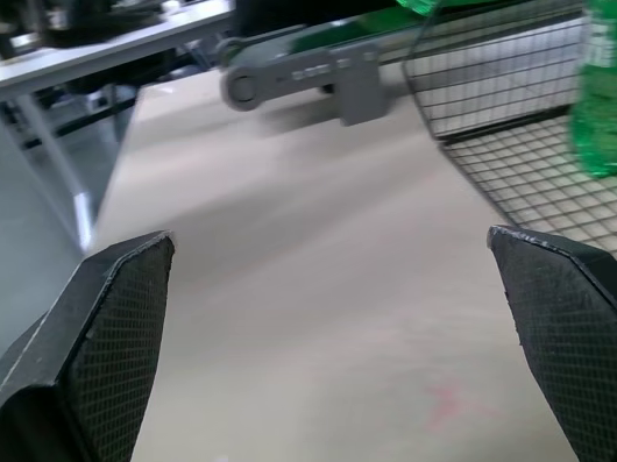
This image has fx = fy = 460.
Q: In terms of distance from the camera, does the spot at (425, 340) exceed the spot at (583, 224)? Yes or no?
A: No
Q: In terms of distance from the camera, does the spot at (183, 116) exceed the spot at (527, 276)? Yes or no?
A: Yes
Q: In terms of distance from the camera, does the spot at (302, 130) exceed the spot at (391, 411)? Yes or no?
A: Yes
